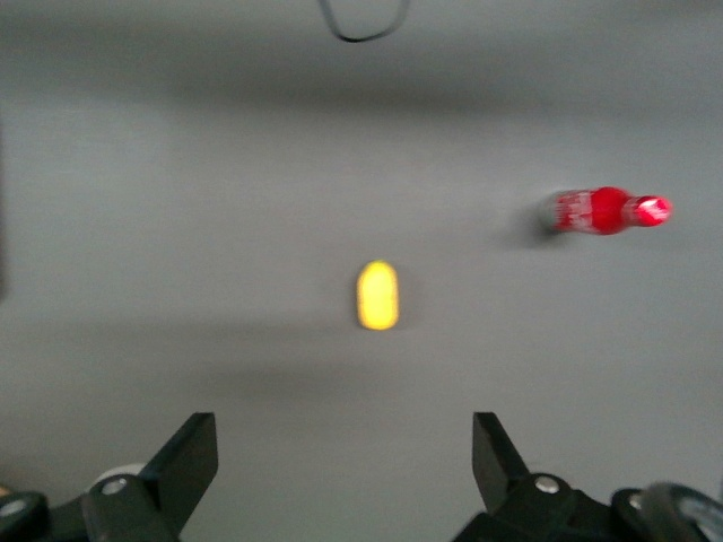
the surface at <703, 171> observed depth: 56.1cm
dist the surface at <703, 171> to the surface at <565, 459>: 42.8cm
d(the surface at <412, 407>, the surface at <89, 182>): 50.8cm
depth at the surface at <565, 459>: 60.7cm
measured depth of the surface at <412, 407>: 59.0cm
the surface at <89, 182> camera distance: 54.1cm
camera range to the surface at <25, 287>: 55.6cm
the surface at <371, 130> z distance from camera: 54.2cm
